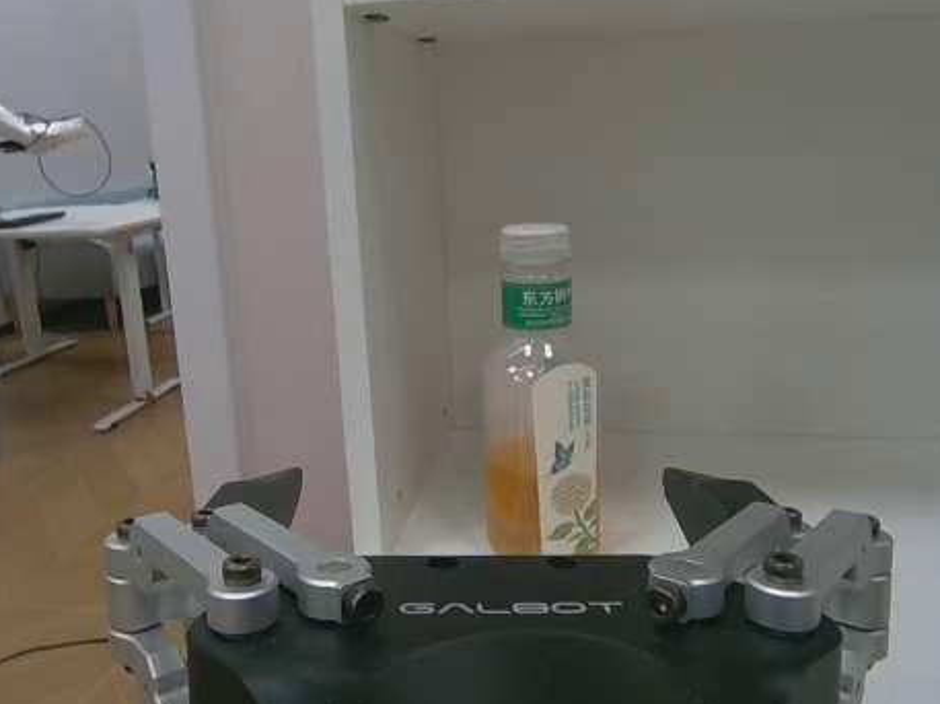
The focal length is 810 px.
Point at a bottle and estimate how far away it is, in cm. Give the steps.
Location: (544, 493)
Opposite edges: (484, 390), (597, 388)
Apparent span = sqrt((597 - 484)^2 + (390 - 388)^2) = 113 px
Real span: about 6.5 cm
Depth = focal length * real span / apparent span = 810 * 6.5 / 113 = 46.6 cm
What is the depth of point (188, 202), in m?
0.722
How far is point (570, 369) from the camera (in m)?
0.455
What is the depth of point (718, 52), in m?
0.612
